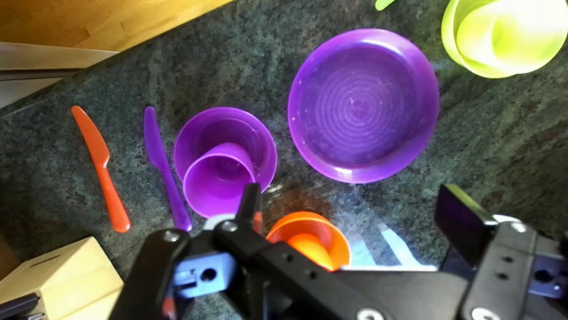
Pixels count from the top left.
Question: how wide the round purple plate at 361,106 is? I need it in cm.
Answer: That'd be about 18.6 cm.

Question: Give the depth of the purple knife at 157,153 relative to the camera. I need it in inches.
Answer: Roughly 16.4 in.

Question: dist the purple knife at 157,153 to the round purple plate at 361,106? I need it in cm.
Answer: Straight line: 26.8 cm.

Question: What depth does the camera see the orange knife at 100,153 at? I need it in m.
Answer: 0.415 m from the camera.

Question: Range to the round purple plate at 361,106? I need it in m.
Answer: Somewhere near 0.412 m.

